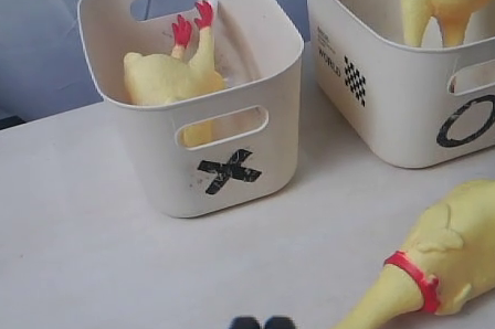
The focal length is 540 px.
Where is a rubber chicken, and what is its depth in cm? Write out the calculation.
Pixel: (478, 241)
Opposite edges: (436, 203), (488, 290)
Apparent size = sqrt((488 - 436)^2 + (290 - 203)^2) = 101 px
True size: about 7.8 cm
Distance = focal length * true size / apparent size = 540 * 7.8 / 101 = 41.7 cm
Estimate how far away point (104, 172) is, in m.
0.58
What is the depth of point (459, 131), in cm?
51.5
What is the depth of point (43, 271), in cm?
49.9
